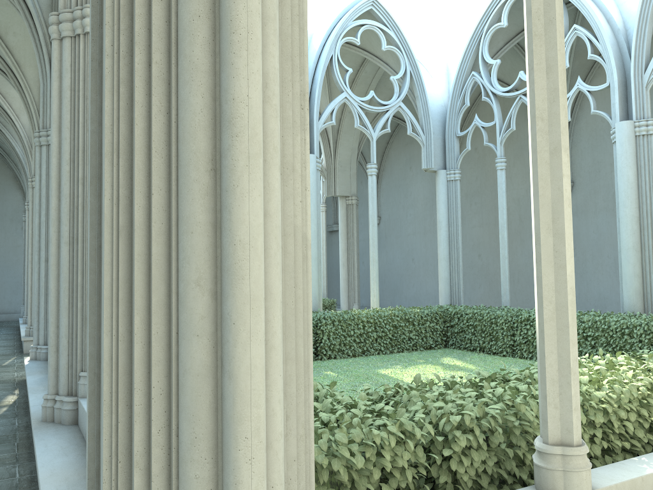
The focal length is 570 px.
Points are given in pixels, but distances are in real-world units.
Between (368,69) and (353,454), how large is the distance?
14696mm

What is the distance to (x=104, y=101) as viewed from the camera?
5.76ft

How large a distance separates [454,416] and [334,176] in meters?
14.7

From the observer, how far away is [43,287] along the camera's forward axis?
907 centimetres

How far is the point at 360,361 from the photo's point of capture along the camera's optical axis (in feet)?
33.3

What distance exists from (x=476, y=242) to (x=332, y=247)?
954cm

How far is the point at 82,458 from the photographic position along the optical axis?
393 centimetres

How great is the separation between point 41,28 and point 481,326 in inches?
371

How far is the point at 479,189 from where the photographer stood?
18.4 meters

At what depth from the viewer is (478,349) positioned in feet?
35.9

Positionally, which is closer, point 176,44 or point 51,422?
point 176,44

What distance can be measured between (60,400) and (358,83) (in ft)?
43.3

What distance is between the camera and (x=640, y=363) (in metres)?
4.47

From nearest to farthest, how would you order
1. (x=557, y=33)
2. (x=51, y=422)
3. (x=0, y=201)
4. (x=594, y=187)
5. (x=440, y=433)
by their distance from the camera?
(x=557, y=33)
(x=440, y=433)
(x=51, y=422)
(x=594, y=187)
(x=0, y=201)

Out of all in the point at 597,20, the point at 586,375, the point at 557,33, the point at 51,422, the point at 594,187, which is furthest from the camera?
the point at 594,187

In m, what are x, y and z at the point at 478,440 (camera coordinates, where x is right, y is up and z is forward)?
(0.82, -1.05, 3.04)

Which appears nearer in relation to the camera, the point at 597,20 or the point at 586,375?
the point at 586,375

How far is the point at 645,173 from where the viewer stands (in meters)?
9.20

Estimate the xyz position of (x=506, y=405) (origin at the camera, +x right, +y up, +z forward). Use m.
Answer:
(1.07, -0.95, 3.35)

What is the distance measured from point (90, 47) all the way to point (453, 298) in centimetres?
1181

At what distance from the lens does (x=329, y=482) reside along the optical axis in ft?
8.49

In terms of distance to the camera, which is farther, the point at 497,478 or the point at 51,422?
the point at 51,422

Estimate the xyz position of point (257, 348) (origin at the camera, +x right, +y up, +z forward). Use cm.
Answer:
(-20, -29, 162)
